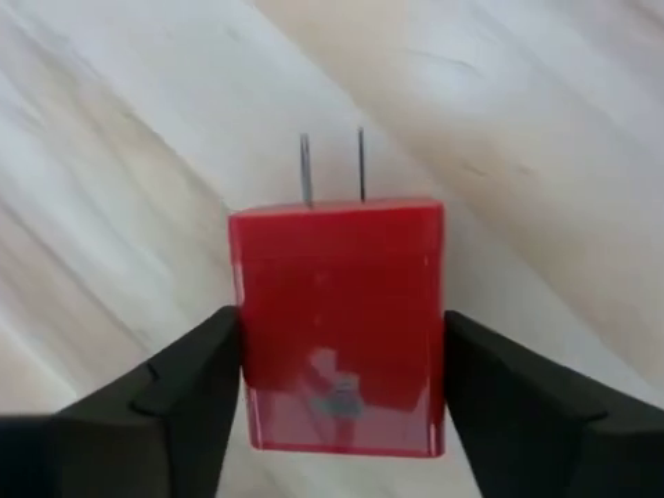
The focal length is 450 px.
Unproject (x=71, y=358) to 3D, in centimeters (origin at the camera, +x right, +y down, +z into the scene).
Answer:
(-8.7, 3.7, 14.3)

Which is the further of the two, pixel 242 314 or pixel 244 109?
pixel 244 109

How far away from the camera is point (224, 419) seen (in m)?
0.09

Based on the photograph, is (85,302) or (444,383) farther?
(85,302)

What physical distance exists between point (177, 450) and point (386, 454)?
5.1 centimetres

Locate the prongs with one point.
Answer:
(306, 170)

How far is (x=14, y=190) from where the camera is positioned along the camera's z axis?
136mm

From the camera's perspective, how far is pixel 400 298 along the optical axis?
9.1 cm

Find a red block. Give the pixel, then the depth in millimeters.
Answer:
(338,325), 93 millimeters

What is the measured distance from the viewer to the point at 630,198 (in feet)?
0.35

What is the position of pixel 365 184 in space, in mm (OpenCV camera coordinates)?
(8, -16, 116)

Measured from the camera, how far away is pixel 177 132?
12.3 centimetres

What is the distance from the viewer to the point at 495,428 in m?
0.08

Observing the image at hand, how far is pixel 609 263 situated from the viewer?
10.9cm

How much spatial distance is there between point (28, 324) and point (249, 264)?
0.335 ft

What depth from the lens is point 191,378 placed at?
6.8 centimetres

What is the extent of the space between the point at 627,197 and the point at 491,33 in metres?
0.05

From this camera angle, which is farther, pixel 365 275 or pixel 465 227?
pixel 465 227

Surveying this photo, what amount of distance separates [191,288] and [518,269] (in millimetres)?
89
